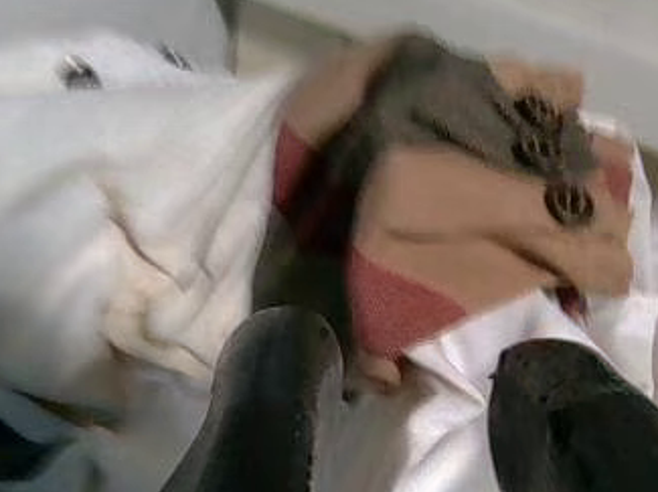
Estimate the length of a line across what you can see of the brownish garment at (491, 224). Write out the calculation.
Physical span ≈ 7.7 cm
Opposite edges: (273, 192), (624, 245)
Span in pixels = √((624 - 273)² + (245 - 192)²) = 355 px
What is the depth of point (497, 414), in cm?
10.4
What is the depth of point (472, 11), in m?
0.353
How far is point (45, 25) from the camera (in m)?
0.301
